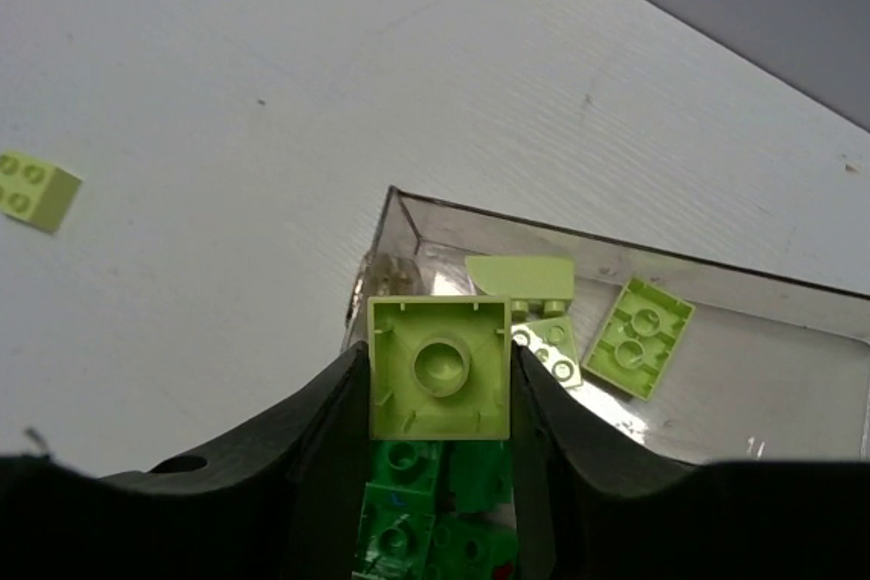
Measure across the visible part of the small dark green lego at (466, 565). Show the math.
Physical size ≈ 3.4 cm
Endpoints: (430, 557), (512, 576)
Size in pixels = √((512 - 430)² + (576 - 557)²) = 84 px
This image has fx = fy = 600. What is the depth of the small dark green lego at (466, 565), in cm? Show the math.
Distance from the camera = focal length × physical size / size in pixels = 600 × 3.4 / 84 = 24.3 cm
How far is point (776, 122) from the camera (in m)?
0.300
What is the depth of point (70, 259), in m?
0.310
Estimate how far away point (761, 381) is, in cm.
27.5
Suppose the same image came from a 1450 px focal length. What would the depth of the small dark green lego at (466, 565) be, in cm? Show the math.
Distance from the camera = focal length × physical size / size in pixels = 1450 × 3.4 / 84 = 58.7 cm
